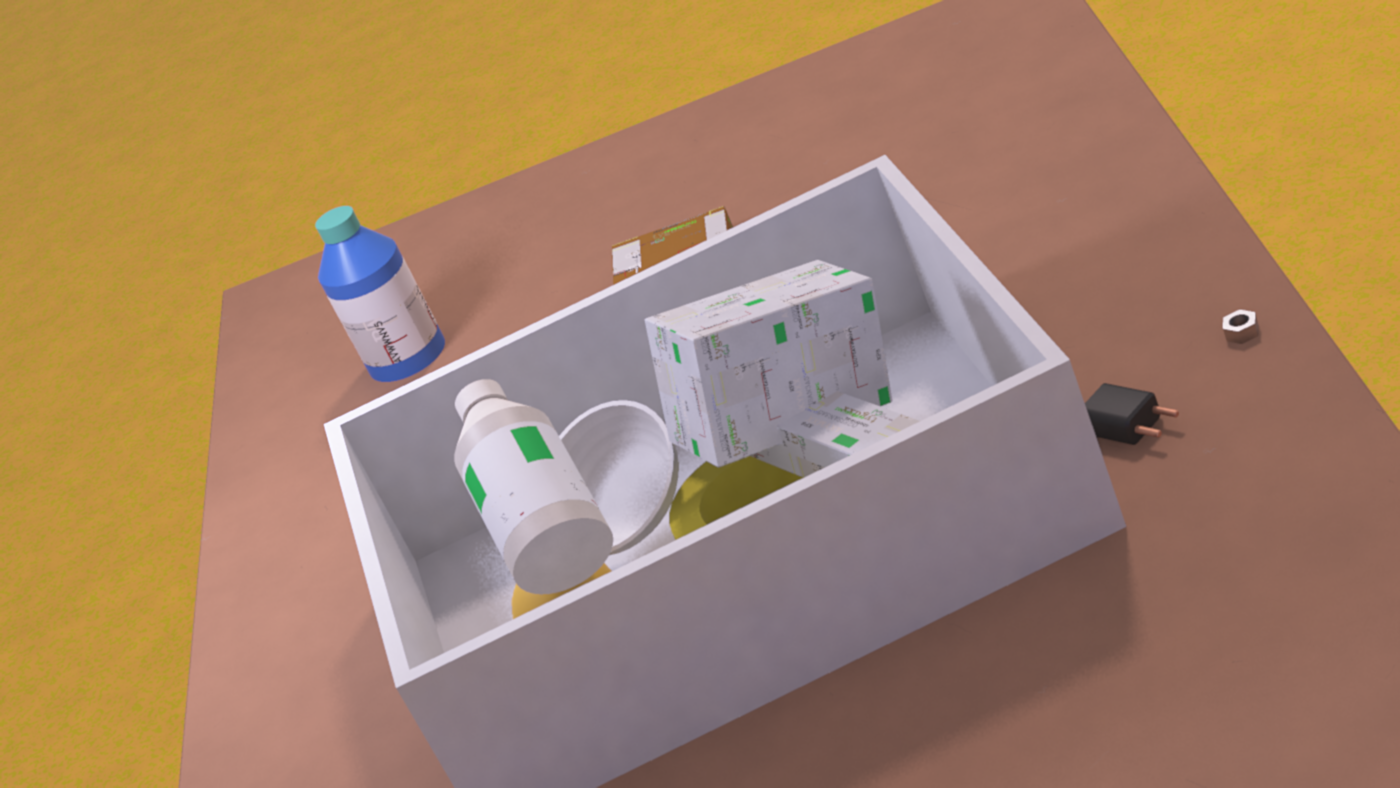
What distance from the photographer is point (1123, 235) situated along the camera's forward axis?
5.126ft

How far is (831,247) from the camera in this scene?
1525 millimetres

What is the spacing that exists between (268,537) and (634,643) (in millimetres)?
465

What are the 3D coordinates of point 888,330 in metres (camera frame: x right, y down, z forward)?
(0.126, -0.042, 1.565)

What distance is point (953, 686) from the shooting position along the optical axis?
126.7 centimetres

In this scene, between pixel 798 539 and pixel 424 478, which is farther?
pixel 424 478

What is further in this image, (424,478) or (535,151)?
(535,151)

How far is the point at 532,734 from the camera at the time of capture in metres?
1.278

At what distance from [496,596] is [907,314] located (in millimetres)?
333

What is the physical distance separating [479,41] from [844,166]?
2.515 metres

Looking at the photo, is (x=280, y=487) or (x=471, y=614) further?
(x=280, y=487)

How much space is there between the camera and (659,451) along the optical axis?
1442mm

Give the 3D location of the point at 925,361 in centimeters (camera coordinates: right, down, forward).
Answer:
(14.6, -2.1, 152.2)

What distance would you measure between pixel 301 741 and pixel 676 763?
272 mm

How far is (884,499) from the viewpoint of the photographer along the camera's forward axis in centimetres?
126.9

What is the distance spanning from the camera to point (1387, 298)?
263.7 centimetres

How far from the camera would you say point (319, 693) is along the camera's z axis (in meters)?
1.474
